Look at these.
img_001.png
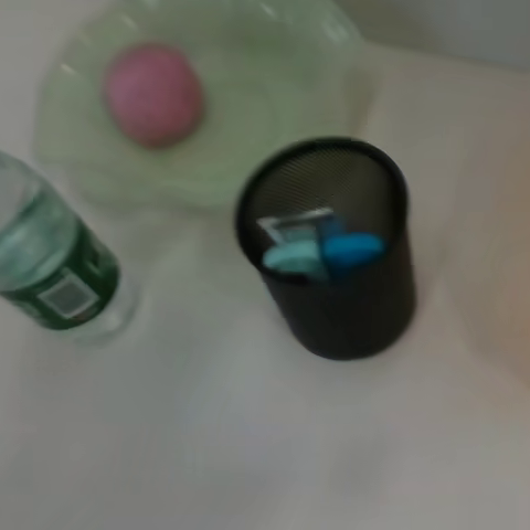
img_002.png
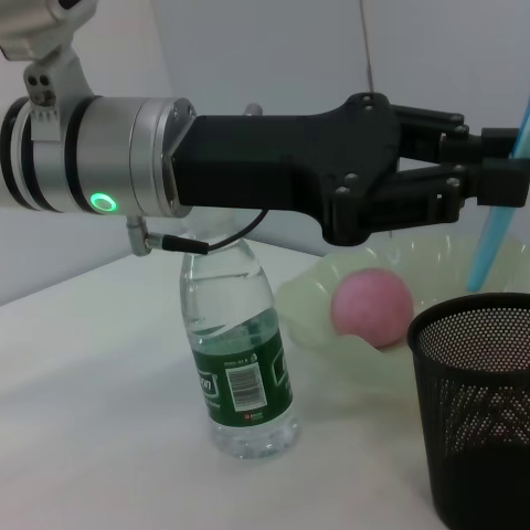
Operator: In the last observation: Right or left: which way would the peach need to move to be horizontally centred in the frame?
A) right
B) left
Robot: B) left
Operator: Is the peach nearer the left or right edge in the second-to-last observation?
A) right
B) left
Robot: B) left
